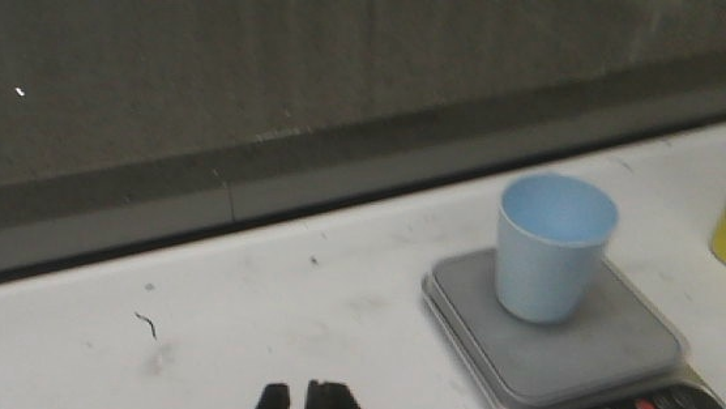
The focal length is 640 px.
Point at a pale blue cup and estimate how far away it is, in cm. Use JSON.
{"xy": [556, 225], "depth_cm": 46.4}
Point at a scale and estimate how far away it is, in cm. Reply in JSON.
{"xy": [599, 401], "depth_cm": 43.0}
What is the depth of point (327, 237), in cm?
60.2
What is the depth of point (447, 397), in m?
0.463
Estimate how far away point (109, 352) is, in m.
0.504
